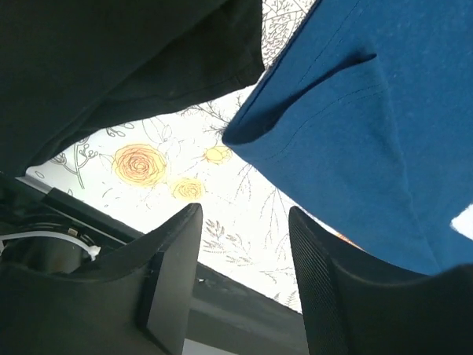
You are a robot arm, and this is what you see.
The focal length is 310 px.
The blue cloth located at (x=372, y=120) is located 0.13 m from the end effector's fingertips.
